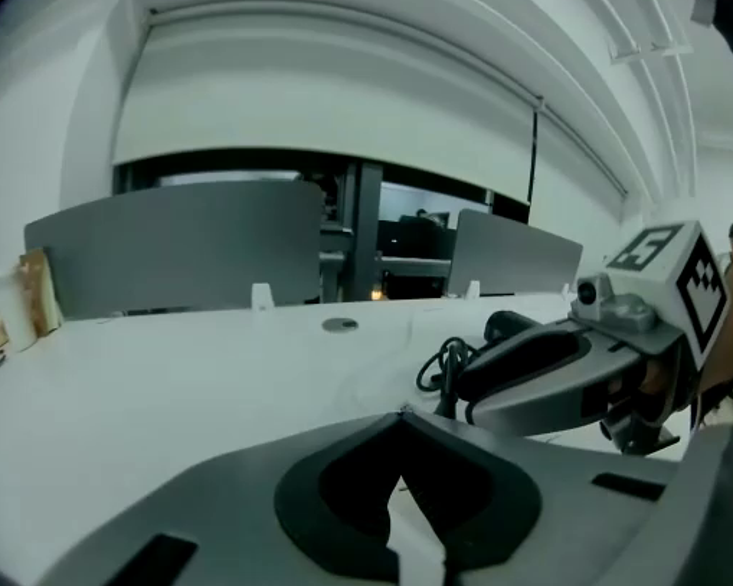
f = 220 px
distant one of pixel (267, 272), pixel (462, 199):
Pixel (462, 199)
distant one of pixel (294, 268), pixel (468, 206):
Pixel (468, 206)
sensor-to-pixel (470, 328) distance:
40 centimeters
